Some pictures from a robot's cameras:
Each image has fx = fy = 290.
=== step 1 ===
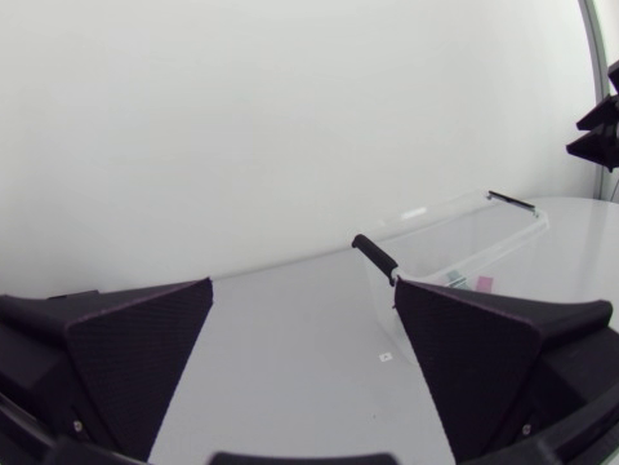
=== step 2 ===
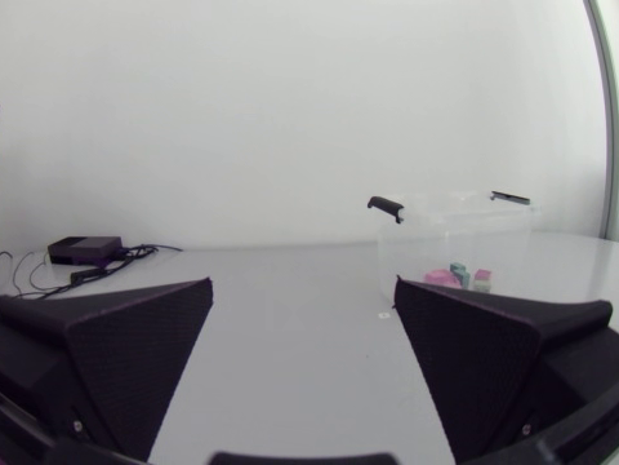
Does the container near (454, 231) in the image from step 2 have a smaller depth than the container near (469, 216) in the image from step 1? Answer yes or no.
Yes.

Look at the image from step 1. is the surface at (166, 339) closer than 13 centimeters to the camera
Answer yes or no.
Yes.

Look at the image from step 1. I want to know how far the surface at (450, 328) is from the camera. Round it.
7 centimeters.

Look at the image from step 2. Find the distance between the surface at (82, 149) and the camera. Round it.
70 centimeters.

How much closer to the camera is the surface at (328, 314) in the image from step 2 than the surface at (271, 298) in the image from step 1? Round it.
15 centimeters.

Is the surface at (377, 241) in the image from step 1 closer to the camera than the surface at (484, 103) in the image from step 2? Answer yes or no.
Yes.

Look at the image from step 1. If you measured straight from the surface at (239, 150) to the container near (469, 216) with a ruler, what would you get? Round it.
51 centimeters.

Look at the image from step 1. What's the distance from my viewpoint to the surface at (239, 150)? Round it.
63 centimeters.

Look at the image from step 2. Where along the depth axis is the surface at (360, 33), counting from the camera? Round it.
66 centimeters.

